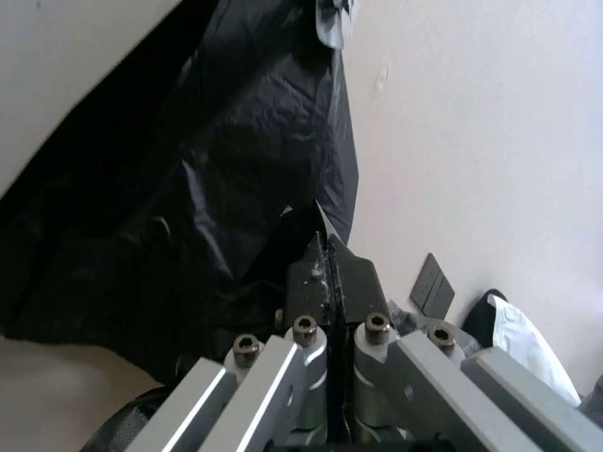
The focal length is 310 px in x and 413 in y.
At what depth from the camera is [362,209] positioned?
351mm

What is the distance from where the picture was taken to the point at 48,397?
0.248 metres

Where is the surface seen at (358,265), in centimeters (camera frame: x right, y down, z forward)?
(2.6, 1.2, 13.7)

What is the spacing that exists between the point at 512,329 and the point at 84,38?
2.113 feet

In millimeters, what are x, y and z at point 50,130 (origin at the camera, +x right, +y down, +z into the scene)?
(-162, -48, 195)

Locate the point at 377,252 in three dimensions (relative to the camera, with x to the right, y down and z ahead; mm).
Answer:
(96, 22, 385)

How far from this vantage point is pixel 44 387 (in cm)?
24.4

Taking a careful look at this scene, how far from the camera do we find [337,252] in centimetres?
14.6

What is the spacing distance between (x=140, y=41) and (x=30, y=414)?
0.239m

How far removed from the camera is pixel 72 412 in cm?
26.0

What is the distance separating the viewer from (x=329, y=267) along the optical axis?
0.140 meters

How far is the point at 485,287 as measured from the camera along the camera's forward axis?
540 millimetres

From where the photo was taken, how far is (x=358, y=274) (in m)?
0.131

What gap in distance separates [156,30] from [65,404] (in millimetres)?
242

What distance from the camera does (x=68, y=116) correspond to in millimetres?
197
